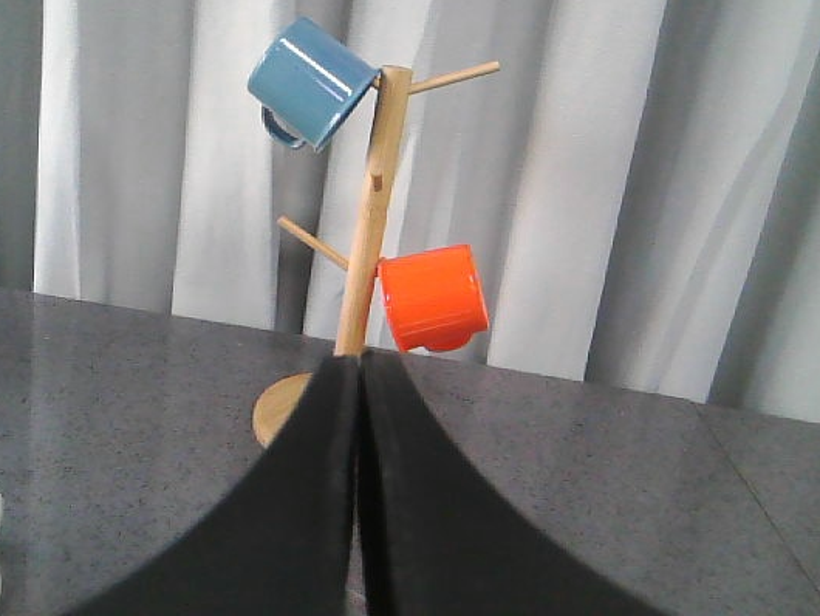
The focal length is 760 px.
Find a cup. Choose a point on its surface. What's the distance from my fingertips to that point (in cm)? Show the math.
Where the fingertips would meet: at (376, 435), depth: about 11.7 cm
Cup: at (308, 81), depth: about 50.0 cm
Forward = object depth - fingertip depth = 50.0 - 11.7 = 38.3 cm
Right of the fingertips: about -3.5 cm
Down from the fingertips: about -12.7 cm
Total distance = sqrt(forward^2 + right^2 + down^2) = sqrt(38.3^2 + (-3.5)^2 + (-12.7)^2) = 40.5 cm
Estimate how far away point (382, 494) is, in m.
0.080
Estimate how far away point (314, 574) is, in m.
0.066
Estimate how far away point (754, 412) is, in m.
0.740
